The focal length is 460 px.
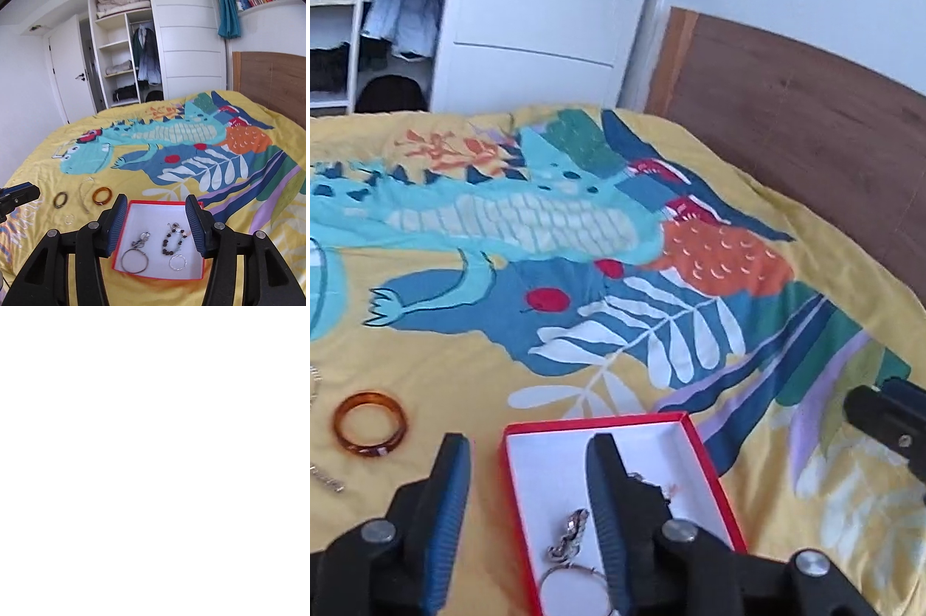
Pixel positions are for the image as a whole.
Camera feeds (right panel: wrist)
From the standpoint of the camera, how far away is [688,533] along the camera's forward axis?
0.250 feet

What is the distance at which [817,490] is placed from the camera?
484 millimetres

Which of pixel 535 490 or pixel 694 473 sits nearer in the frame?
pixel 535 490

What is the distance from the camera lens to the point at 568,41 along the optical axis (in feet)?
4.76

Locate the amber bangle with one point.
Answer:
[371,424]

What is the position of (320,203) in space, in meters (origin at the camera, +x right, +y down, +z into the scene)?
(-0.493, -0.186, 0.630)

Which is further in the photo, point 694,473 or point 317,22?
point 317,22

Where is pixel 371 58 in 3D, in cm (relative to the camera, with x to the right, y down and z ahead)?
(-81.0, -90.0, 123.8)

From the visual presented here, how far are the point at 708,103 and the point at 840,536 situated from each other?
1241 millimetres

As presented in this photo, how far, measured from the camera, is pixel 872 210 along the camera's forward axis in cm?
91.4

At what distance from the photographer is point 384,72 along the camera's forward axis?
5.242ft

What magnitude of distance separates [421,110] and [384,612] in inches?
75.43

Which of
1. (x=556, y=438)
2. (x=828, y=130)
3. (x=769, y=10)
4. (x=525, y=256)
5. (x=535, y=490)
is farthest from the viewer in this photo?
(x=769, y=10)

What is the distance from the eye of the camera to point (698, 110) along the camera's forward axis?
4.405 feet

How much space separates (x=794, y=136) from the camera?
1.07 m

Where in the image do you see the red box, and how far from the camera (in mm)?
(713, 480), 433 mm

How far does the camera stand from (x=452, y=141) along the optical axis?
0.98 metres

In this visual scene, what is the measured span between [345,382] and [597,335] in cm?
31.1

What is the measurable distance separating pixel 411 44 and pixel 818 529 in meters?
1.62
